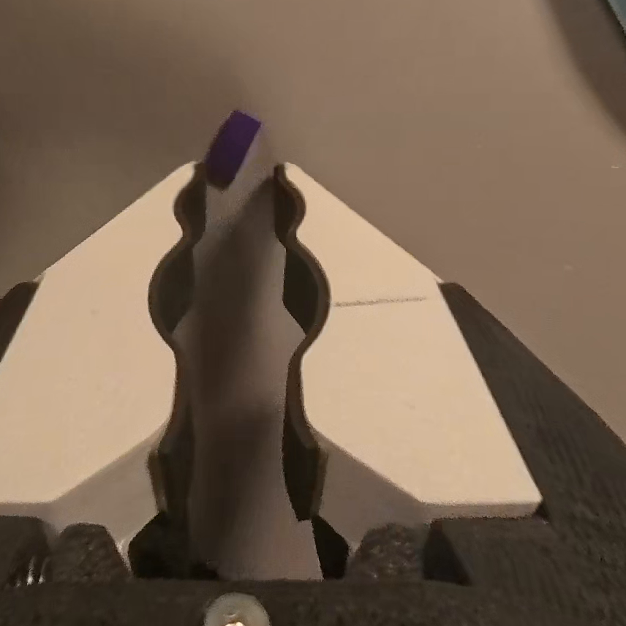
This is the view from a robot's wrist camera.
- Tell me the distance from the viewpoint to point <214, 88>. In meters, please.
- 0.144 m
- nearer the camera? point <586, 320> or point <310, 67>
- Point <310, 67>
- Depth of point <126, 115> from the viewer? In meters, please.
- 0.144 m
